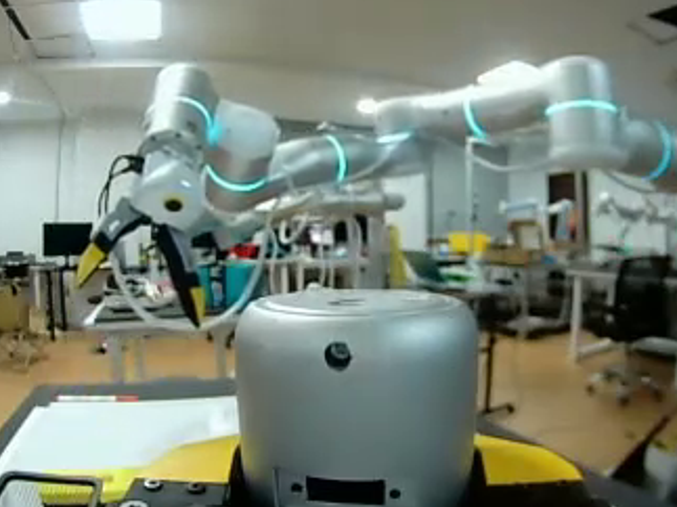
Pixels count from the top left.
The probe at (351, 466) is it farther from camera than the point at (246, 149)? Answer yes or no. no
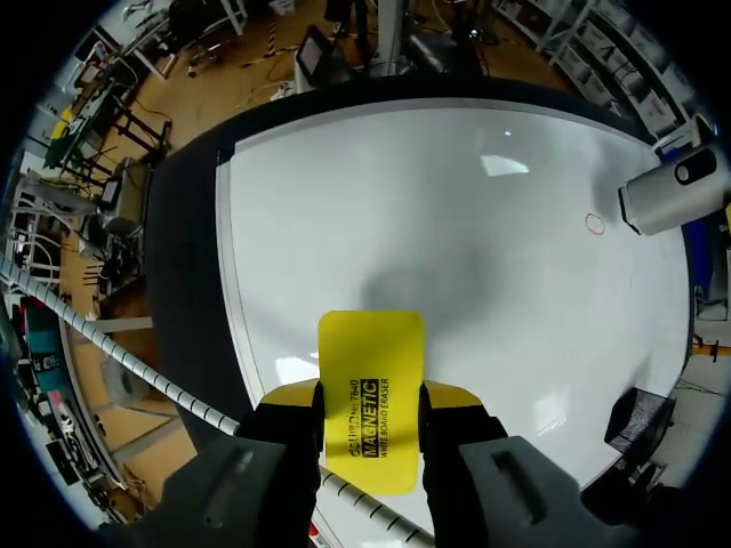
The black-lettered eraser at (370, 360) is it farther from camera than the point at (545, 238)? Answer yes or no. no
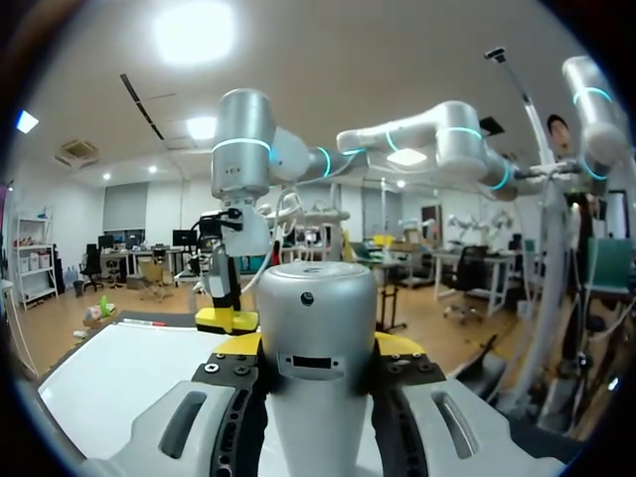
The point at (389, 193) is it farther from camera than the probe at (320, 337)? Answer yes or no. yes
